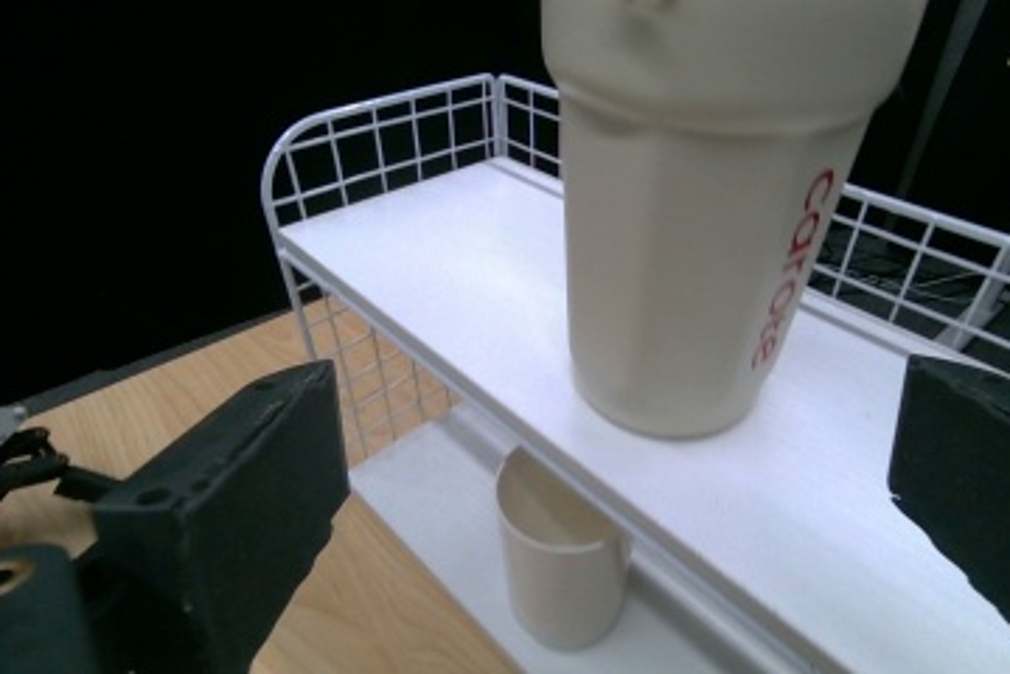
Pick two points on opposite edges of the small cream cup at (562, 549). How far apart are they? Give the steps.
True size ≈ 5.9 cm
Opposite edges: (503, 549), (629, 549)
Size in the image = 629 - 503 = 126 px
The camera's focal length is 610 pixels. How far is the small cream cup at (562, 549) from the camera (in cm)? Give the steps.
Depth = focal length × true size / size in the image = 610 × 5.9 / 126 = 28.6 cm
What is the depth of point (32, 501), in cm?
42.0
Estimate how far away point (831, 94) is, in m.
0.127
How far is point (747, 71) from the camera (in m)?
0.121
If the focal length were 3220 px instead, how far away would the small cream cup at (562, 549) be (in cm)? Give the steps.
Depth = focal length × true size / size in the image = 3220 × 5.9 / 126 = 150.8 cm
